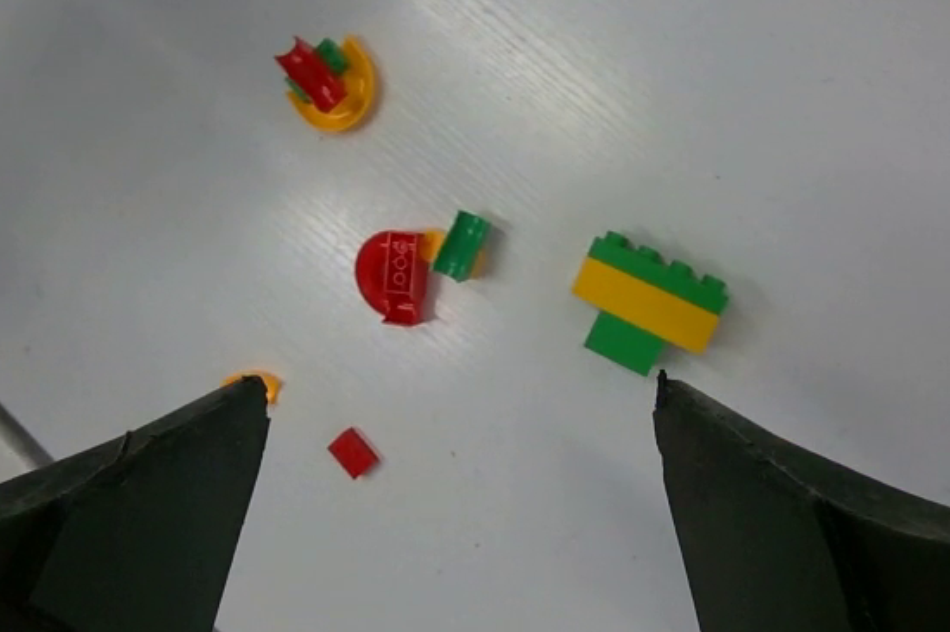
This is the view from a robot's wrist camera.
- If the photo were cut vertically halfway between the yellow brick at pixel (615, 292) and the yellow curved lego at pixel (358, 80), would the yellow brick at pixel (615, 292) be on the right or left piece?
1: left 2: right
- 2: right
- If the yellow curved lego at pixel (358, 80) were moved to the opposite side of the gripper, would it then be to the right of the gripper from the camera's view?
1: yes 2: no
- 1: yes
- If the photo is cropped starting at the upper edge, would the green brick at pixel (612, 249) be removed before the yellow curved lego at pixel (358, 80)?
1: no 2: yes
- 1: no
